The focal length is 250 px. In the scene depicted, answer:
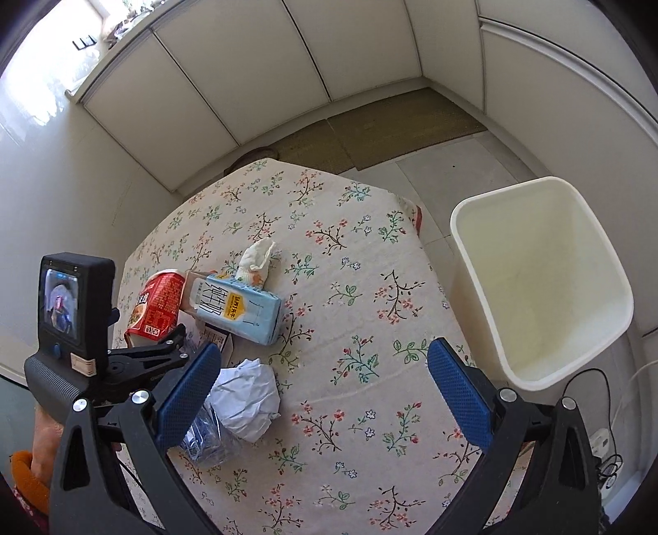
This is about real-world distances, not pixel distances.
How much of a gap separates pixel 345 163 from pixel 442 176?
308 mm

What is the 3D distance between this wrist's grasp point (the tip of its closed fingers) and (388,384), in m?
0.12

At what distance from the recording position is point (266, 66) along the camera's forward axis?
0.65 metres

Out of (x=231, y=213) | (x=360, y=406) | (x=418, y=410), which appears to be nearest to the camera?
(x=418, y=410)

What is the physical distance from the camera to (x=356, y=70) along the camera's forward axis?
0.72 m

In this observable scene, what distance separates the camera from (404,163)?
679 mm

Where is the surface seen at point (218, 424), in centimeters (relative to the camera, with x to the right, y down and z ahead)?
(-9.7, 13.9, 18.8)

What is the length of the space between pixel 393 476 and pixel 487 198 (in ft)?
1.04

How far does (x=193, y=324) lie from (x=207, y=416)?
0.15m

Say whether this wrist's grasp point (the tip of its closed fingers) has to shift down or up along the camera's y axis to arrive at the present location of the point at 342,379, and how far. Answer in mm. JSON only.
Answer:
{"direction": "down", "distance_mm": 68}

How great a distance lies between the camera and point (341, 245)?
300mm

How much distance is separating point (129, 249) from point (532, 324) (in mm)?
1123

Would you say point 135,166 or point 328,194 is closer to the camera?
point 328,194

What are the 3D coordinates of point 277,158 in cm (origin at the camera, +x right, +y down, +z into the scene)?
(-18.0, -43.9, 89.8)

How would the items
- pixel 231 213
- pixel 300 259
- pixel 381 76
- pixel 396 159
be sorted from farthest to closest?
pixel 381 76 → pixel 396 159 → pixel 231 213 → pixel 300 259

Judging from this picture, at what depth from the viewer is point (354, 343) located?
0.24 metres

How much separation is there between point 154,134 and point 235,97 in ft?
1.17

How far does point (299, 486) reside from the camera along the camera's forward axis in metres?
0.19

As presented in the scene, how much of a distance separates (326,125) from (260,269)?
0.84 meters

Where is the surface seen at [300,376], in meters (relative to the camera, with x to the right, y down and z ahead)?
(-0.024, 0.108, 0.247)

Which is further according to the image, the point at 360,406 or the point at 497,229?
the point at 497,229

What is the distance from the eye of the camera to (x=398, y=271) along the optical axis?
25.9cm

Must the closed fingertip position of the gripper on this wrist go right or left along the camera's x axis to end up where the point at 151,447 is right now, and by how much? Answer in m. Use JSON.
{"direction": "left", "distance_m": 0.045}

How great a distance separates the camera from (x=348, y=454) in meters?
0.20

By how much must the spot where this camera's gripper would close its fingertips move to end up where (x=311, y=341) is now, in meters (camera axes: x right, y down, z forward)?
(-0.014, 0.036, 0.131)

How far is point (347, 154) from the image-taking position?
77.4 cm

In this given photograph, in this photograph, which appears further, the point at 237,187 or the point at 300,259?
the point at 237,187
